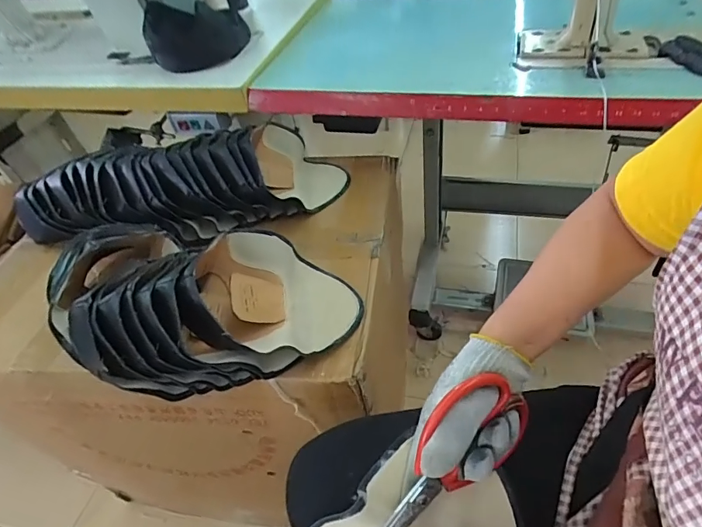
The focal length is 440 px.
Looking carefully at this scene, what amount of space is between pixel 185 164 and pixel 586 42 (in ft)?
2.239

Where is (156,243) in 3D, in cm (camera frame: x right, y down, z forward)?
(-28.4, -2.9, 66.8)

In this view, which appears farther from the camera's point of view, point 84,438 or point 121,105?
point 121,105

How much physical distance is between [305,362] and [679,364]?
0.382 metres

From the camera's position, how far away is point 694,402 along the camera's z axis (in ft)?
0.738

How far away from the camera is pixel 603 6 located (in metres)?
0.668

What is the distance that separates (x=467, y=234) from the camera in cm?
149.9

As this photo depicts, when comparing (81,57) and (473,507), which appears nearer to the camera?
(473,507)

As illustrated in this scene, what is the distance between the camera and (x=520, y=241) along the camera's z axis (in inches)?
52.70

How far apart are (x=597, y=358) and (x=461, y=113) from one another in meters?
0.800

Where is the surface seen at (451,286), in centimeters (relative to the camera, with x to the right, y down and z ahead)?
(30.8, 6.8, 132.3)

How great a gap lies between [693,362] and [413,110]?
0.602m

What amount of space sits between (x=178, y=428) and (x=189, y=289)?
0.863 feet

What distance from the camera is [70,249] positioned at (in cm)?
63.8

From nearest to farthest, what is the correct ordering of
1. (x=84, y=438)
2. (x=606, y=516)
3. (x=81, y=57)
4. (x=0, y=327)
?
(x=606, y=516)
(x=0, y=327)
(x=84, y=438)
(x=81, y=57)

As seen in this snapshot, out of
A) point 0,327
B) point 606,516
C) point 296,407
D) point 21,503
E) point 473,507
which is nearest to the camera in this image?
point 606,516

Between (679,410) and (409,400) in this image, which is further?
(409,400)

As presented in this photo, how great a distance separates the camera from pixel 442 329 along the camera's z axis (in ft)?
4.235

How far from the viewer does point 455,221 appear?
1.452 m

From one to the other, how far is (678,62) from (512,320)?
0.572 metres

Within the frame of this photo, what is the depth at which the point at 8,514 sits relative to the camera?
110.0 centimetres

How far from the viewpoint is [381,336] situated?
4.090 ft

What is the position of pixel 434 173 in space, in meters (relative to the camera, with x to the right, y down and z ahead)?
(0.226, -0.240, 1.173)
